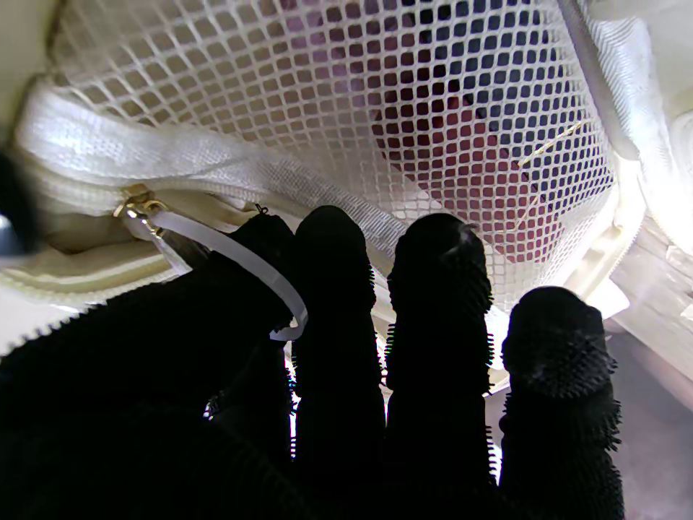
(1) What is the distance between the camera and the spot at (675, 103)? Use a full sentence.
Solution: Looking through the camera, the spot at (675, 103) is about 114 mm away.
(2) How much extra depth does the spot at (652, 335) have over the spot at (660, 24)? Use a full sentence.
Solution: Behind the spot at (660, 24), at a greater camera distance, sits the spot at (652, 335), by 314 mm.
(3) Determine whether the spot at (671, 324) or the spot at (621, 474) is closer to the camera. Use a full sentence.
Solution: Looking at the spot at (671, 324) and the spot at (621, 474), what sits nearer the lens is the spot at (671, 324).
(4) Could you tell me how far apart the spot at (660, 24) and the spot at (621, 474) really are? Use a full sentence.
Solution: Measured point to point, the spot at (660, 24) and the spot at (621, 474) are 577 mm apart.
